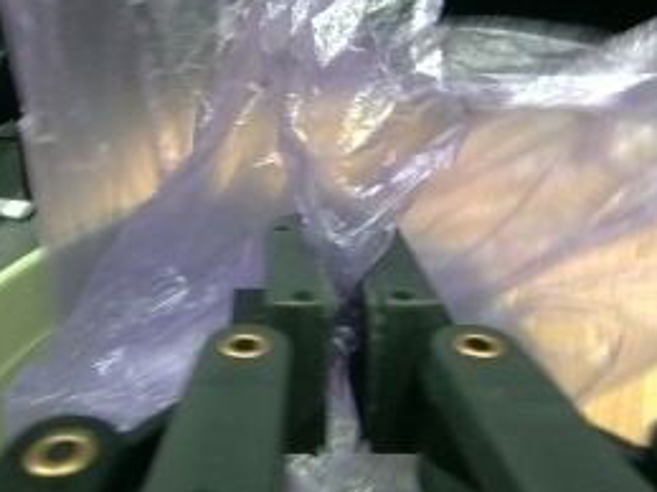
- less depth (the spot at 615,483 vs the spot at 282,320): The spot at 615,483.
- the spot at 364,265 z distance from camera: 97 mm.
- the spot at 331,249 distance from lens: 99 mm.
- closest to lens, the spot at 437,318 or the spot at 8,138: The spot at 437,318.
- the spot at 201,384 z-depth: 65 mm.
